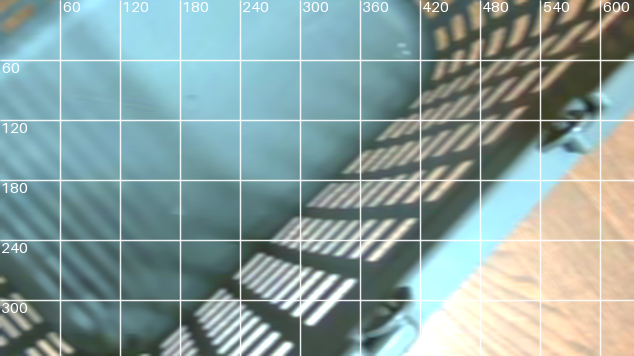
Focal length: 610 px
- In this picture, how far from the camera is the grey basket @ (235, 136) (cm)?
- ~45.9 centimeters
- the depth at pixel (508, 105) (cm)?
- ~29.5 centimeters
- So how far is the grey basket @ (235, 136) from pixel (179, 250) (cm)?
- ~9.5 centimeters
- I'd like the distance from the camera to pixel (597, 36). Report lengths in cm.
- ~27.8 centimeters
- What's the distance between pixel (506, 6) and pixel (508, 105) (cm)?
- ~13.8 centimeters
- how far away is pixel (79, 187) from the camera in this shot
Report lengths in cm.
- ~42.5 centimeters
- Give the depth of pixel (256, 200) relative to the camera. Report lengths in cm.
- ~45.7 centimeters
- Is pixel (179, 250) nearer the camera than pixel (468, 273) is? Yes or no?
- no
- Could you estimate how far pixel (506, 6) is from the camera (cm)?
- ~40.5 centimeters
